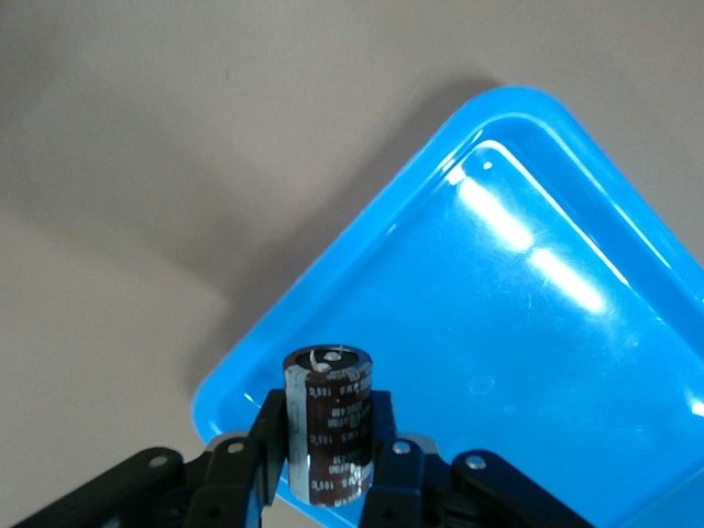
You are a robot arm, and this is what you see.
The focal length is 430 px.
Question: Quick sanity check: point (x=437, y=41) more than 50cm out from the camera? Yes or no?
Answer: no

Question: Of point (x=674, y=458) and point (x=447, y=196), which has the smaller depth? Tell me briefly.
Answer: The nearer one is point (x=447, y=196).

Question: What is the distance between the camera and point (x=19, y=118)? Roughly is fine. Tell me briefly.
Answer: Approximately 22cm.

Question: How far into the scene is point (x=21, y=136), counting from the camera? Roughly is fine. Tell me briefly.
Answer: I'd say 22cm.

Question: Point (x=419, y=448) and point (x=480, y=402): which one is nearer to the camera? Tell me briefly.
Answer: Pretty sure it's point (x=419, y=448).

